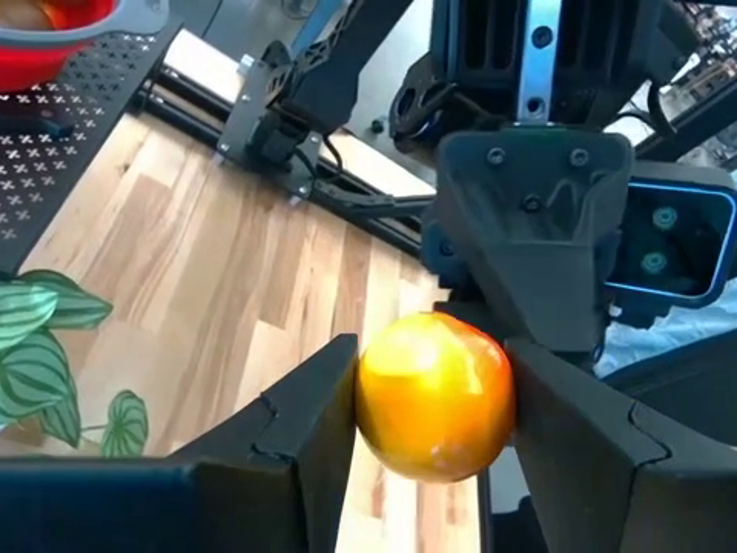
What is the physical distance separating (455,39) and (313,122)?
433 mm

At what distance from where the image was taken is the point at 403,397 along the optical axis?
0.086 m

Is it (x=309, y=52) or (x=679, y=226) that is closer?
(x=679, y=226)

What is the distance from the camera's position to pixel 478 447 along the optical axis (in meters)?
0.087

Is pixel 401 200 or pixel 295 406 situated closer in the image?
pixel 295 406

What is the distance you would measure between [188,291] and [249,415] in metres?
0.461

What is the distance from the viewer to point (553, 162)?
0.149 m

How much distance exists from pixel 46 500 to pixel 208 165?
606 mm

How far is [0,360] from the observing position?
0.272 m

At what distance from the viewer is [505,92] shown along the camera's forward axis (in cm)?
16.7

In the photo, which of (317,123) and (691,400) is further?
(691,400)

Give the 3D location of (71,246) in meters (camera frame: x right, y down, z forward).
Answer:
(-0.267, -0.027, 0.454)

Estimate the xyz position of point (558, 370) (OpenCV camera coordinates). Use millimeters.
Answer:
(33, 16, 85)

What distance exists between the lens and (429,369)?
0.283ft

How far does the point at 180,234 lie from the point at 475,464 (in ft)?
1.630

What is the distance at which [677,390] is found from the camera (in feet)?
7.088

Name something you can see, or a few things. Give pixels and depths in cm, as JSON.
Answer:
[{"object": "orange-yellow fruit", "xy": [438, 397], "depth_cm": 8.5}]

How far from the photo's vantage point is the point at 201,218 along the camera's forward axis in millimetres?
555
